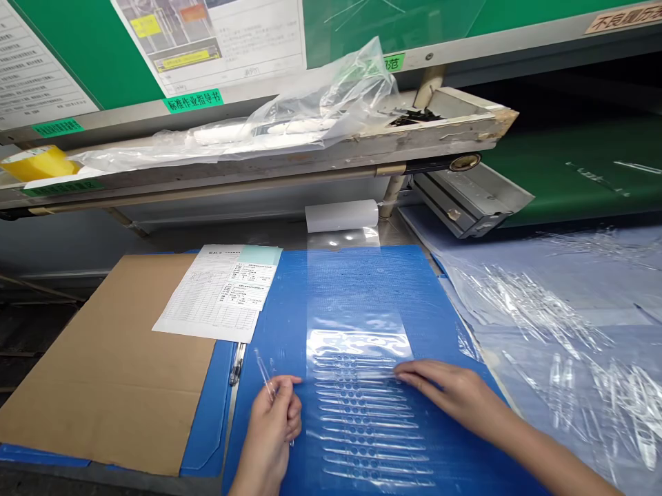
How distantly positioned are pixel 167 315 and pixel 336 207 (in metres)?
0.490

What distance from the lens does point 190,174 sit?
10.16 inches

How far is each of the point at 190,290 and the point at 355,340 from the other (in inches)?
14.27

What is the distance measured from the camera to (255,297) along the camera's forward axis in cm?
43.1

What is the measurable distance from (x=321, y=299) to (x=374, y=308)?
0.317 ft

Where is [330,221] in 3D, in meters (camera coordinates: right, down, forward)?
(-0.005, -0.083, 0.528)

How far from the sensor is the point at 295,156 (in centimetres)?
26.5

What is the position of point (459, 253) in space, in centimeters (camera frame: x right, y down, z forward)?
(25.8, 1.6, 54.2)

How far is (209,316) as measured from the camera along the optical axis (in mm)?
390

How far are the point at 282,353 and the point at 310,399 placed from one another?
0.087 metres

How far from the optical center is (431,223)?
0.613 m

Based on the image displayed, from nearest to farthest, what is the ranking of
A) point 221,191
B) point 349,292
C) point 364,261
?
point 221,191
point 349,292
point 364,261

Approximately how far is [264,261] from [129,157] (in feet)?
1.179

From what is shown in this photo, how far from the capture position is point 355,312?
1.392 feet

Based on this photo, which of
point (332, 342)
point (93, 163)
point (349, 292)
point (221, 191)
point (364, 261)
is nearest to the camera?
point (93, 163)

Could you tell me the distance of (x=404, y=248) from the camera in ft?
1.791

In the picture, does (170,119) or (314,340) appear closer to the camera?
(314,340)

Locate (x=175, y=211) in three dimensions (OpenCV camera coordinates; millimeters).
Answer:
(-484, -156, 590)

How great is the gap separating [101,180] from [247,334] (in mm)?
405

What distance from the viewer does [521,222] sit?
57.1 centimetres

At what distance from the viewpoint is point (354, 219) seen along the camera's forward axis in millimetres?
539

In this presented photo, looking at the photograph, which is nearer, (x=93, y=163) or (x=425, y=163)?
(x=93, y=163)

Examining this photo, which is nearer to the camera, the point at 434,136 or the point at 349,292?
the point at 434,136
